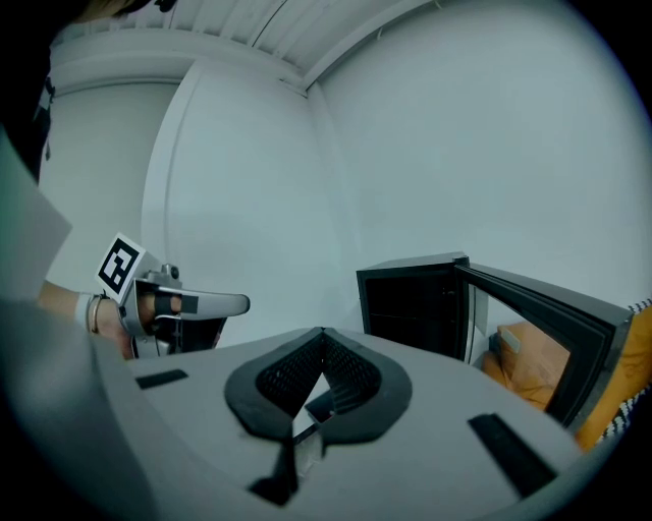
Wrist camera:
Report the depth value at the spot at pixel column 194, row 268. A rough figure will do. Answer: 0.47 meters
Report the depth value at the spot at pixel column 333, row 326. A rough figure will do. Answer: 0.93 meters
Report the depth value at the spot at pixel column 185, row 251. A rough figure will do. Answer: 0.46 meters
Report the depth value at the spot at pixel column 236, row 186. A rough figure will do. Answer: 0.62 meters
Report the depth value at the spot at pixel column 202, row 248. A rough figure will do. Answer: 0.50 meters
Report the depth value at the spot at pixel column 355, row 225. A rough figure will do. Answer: 0.97 meters
